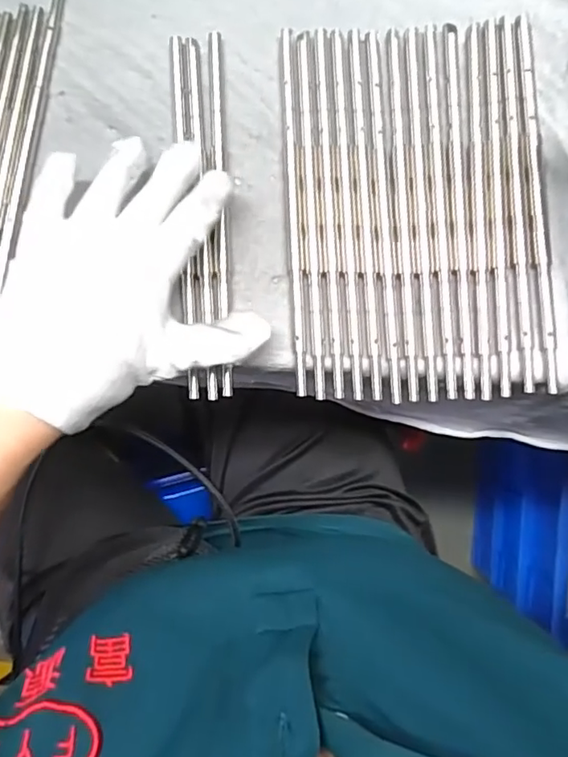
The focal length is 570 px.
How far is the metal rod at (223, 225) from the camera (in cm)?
32.4
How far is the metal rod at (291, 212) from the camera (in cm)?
32.1
